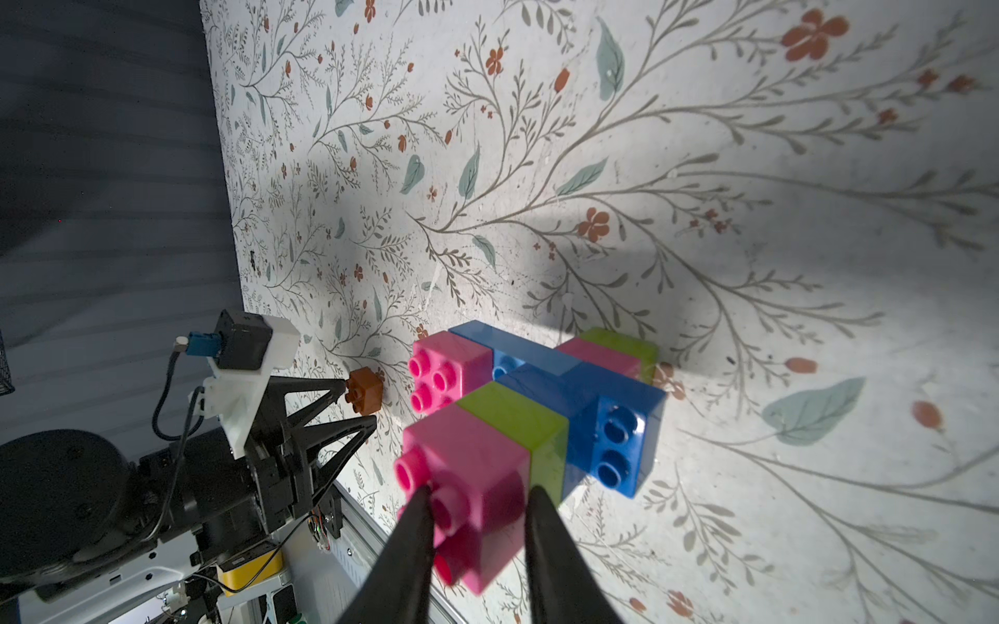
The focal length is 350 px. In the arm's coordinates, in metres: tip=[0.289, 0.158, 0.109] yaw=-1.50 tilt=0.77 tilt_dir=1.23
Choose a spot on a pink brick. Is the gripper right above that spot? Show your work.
Pink brick: pixel (476, 459)
Where the gripper would land: (487, 504)
Error right in the image ~ 0.000 m
Error up in the image ~ 0.015 m
Image right, in the arm's axes = (cos(yaw), sin(yaw)) = (cos(-1.50), sin(-1.50)) = (0.071, -0.997)
Image up, in the arm's axes = (-sin(yaw), cos(yaw)) = (0.997, 0.071)
Move = error right * image right + error up * image up = 0.000 * (0.071, -0.997) + 0.015 * (0.997, 0.071) = (0.015, 0.001) m
Goal = tip + move = (0.289, 0.158) + (0.015, 0.001) = (0.304, 0.159) m
Distance to move = sqrt(0.015**2 + 0.001**2) = 0.015 m
Lined up (within 0.02 m)? 0.015 < 0.02, so yes
